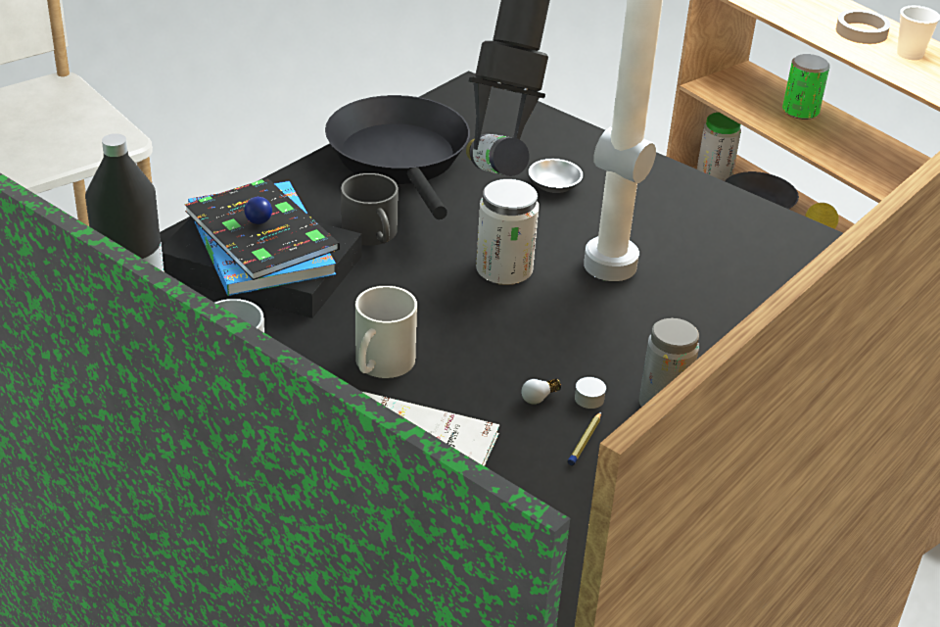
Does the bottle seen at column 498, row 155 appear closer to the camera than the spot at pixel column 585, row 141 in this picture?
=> yes
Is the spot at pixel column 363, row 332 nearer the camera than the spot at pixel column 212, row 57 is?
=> yes
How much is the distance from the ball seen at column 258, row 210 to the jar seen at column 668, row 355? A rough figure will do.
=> roughly 2 feet
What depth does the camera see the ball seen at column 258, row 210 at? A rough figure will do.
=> roughly 7 feet
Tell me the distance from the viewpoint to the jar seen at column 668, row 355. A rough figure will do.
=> roughly 6 feet
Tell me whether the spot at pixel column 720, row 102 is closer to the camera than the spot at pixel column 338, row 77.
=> yes
